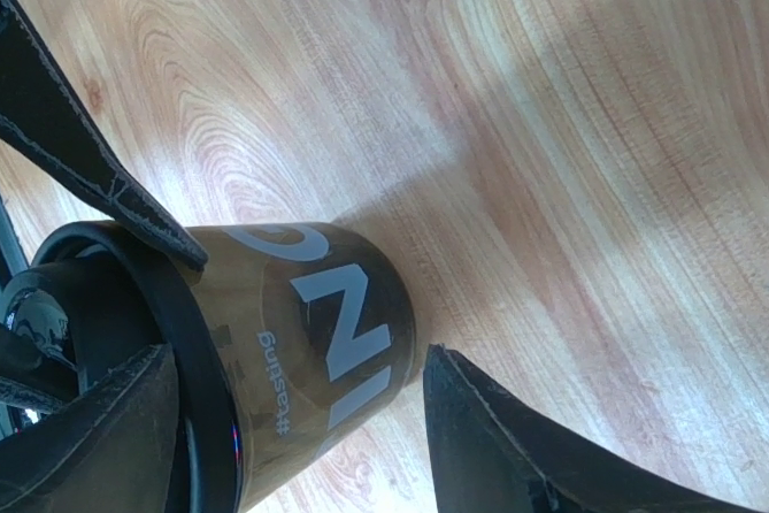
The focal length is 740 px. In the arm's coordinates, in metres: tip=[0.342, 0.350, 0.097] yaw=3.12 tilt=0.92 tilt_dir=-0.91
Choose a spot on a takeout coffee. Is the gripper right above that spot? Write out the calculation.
Takeout coffee: at (336, 330)
Spot straight below the gripper: (492, 285)
Error right in the image ≈ -0.021 m
Error up in the image ≈ -0.006 m
Image right, in the arm's axes = (cos(yaw), sin(yaw)) = (cos(3.12), sin(3.12)) = (-1.000, 0.022)
Image up, in the arm's axes = (-sin(yaw), cos(yaw)) = (-0.022, -1.000)
Move = error right × image right + error up × image up = -0.021 × (-1.000, 0.022) + (-0.006) × (-0.022, -1.000) = (0.021, 0.006) m
Goal = tip + move = (0.342, 0.350) + (0.021, 0.006) = (0.363, 0.356) m
Distance to move = √(0.021² + 0.006²) = 0.022 m
Lined up (within 0.02 m)? 0.022 ≥ 0.02, so no
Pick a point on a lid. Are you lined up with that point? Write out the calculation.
Lid: at (210, 400)
Spot straight below the gripper: (492, 285)
Error right in the image ≈ -0.013 m
Error up in the image ≈ -0.007 m
Image right, in the arm's axes = (cos(yaw), sin(yaw)) = (cos(3.12), sin(3.12)) = (-1.000, 0.022)
Image up, in the arm's axes = (-sin(yaw), cos(yaw)) = (-0.022, -1.000)
Move = error right × image right + error up × image up = -0.013 × (-1.000, 0.022) + (-0.007) × (-0.022, -1.000) = (0.013, 0.007) m
Goal = tip + move = (0.342, 0.350) + (0.013, 0.007) = (0.355, 0.357) m
Distance to move = √(0.013² + 0.007²) = 0.015 m
Lined up (within 0.02 m)? 0.015 < 0.02, so yes
